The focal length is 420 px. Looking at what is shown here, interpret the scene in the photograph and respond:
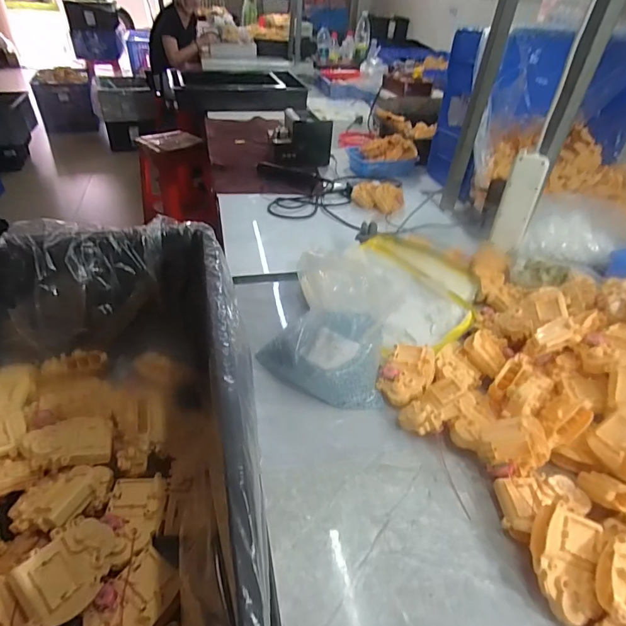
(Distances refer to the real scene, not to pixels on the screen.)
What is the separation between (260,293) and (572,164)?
1.055 meters

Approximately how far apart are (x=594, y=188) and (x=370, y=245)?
0.848m

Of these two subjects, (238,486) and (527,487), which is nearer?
(238,486)

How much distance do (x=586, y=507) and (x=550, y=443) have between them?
2.92 inches

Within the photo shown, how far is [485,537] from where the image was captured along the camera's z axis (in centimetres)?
47.3

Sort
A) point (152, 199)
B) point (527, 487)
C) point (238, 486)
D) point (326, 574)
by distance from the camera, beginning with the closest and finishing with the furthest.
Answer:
point (238, 486) < point (326, 574) < point (527, 487) < point (152, 199)

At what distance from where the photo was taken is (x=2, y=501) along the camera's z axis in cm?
48.8

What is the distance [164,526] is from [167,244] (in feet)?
1.187

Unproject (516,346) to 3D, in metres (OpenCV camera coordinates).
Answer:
(0.324, 0.053, 0.668)

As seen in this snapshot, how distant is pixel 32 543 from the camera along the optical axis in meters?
0.439

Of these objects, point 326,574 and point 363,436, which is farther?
point 363,436

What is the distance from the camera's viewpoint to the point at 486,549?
1.521 feet

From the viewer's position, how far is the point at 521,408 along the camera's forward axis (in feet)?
1.739

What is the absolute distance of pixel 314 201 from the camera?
44.42 inches

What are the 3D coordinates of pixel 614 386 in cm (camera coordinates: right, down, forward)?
(39.3, 9.6, 54.6)

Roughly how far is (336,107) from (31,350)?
5.857ft

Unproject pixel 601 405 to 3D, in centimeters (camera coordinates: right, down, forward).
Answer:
(38.6, 12.4, 56.0)

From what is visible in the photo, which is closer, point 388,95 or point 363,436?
point 363,436

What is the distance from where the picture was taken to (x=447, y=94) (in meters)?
1.233

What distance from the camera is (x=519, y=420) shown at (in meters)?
0.478

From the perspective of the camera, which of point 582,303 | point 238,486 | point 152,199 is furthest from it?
point 152,199

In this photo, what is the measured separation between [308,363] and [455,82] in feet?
3.469

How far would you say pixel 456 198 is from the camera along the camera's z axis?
3.685 feet
